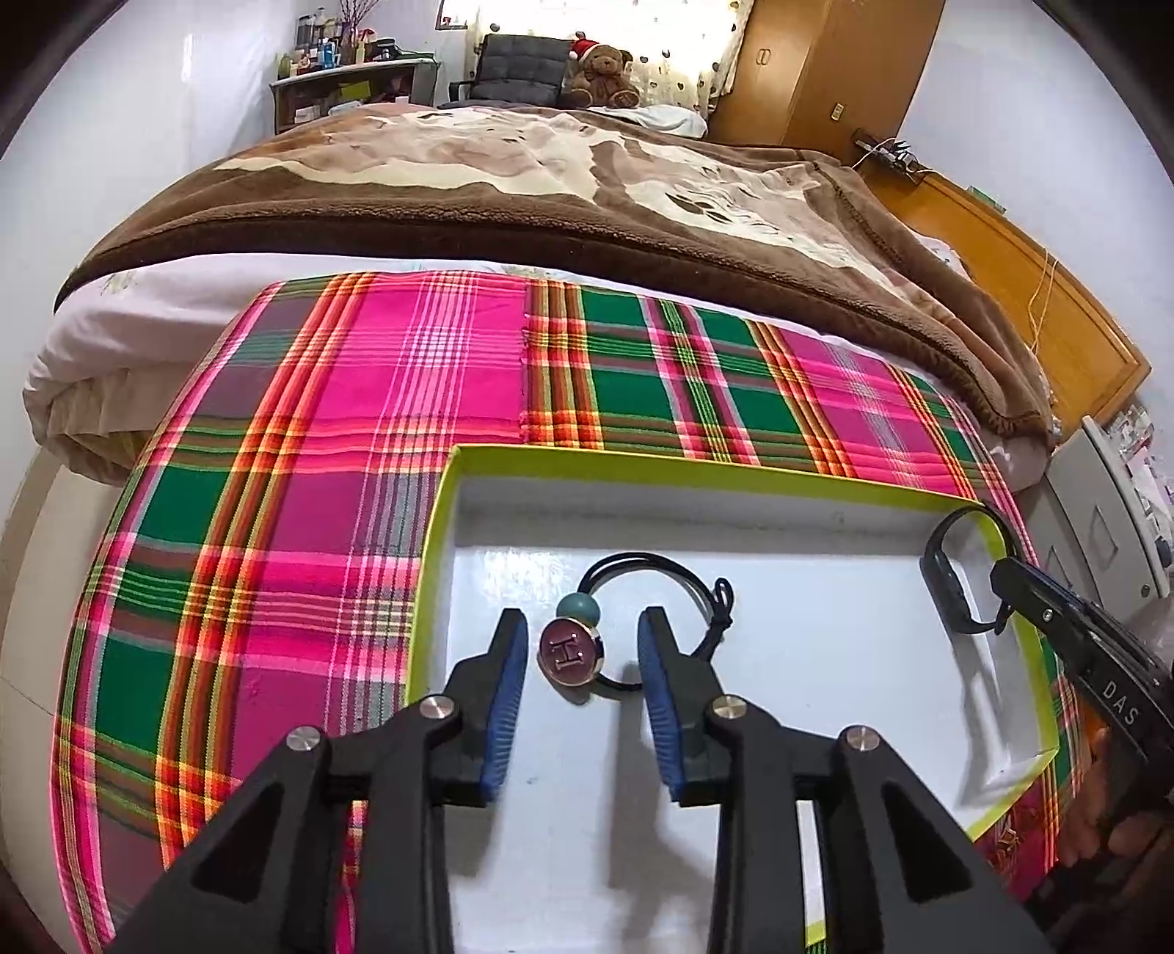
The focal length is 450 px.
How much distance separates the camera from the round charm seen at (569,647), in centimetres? About 12.3 cm
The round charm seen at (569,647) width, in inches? About 0.8 in
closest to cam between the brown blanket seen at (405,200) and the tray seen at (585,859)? The tray
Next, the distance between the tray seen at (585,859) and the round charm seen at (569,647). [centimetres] About 6.4 cm
